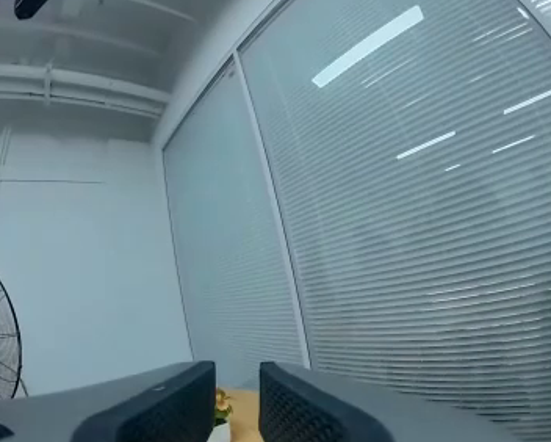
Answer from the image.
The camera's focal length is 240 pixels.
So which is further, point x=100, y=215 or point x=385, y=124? The farther one is point x=100, y=215.
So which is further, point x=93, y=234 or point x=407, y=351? The farther one is point x=93, y=234.
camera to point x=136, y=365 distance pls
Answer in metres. Roughly 1.35 m.
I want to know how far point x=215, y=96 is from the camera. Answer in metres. Roughly 1.46 m from the viewpoint.
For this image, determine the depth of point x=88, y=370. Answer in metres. Roughly 1.13 m.
